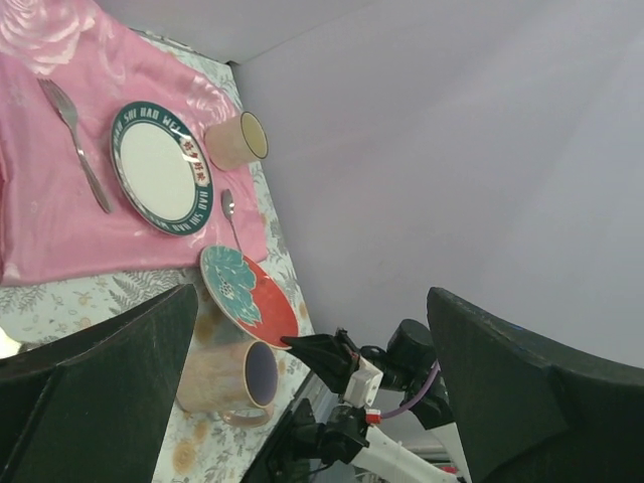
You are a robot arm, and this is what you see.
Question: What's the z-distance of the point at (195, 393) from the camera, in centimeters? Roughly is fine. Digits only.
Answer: 50

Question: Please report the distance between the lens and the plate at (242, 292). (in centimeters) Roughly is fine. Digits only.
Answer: 67

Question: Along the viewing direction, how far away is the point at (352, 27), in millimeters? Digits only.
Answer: 829

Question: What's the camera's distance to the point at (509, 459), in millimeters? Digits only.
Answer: 86

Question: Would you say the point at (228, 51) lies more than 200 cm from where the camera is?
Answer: No.

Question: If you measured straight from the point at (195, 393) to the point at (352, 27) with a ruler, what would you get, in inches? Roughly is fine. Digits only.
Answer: 30

